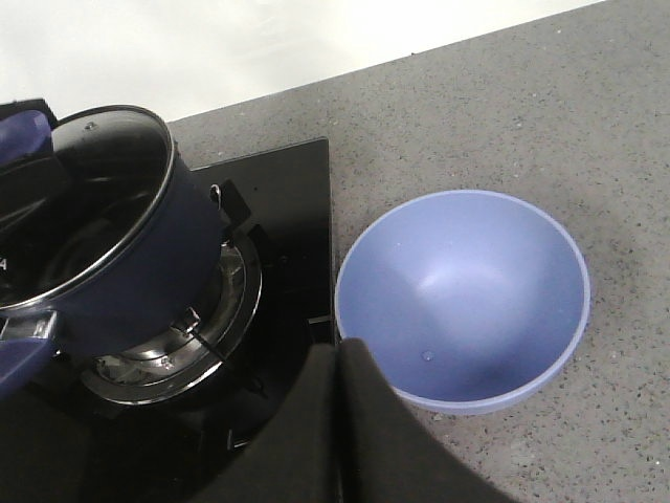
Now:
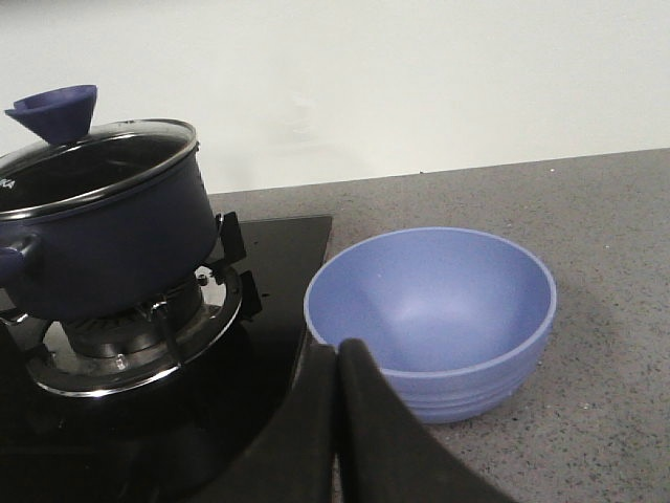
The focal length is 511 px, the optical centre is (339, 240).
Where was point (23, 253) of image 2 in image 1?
[48, 333]
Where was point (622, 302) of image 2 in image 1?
[644, 220]
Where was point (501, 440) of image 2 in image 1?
[539, 402]
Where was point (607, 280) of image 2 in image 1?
[628, 192]
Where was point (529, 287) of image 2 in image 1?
[558, 257]
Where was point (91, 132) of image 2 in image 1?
[54, 146]
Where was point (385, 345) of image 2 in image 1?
[416, 312]
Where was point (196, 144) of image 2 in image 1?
[174, 151]
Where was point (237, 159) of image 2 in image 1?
[205, 77]
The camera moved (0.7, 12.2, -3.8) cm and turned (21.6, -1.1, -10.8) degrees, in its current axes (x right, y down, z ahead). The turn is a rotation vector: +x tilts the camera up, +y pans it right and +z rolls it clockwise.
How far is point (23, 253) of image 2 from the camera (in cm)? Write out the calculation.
In image 1: (48, 333)
Lens distortion: small
With the camera's turn undone = (48, 333) rotated by (-21.6, 1.1, 10.8) degrees = (-9, 487)
Parallax in y = 487 - 253 = 234 px
Pixels from centre = 487 - 240 = 247 px
Depth = (focal length * move down - pixels from centre * move ahead) / parallax = (511 * 12.2 - 247 * (-3.8)) / 234 = (6234.2 - (-938.6)) / 234 = 7172.8 / 234 = 30.7 cm
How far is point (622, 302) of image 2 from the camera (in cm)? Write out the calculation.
In image 1: (644, 220)
Lens distortion: small
With the camera's turn undone = (644, 220) rotated by (-21.6, 1.1, 10.8) degrees = (662, 486)
Parallax in y = 486 - 302 = 184 px
Pixels from centre = 486 - 240 = 246 px
Depth = (focal length * move down - pixels from centre * move ahead) / parallax = (511 * 12.2 - 246 * (-3.8)) / 184 = (6234.2 - (-934.8)) / 184 = 7169 / 184 = 39.0 cm
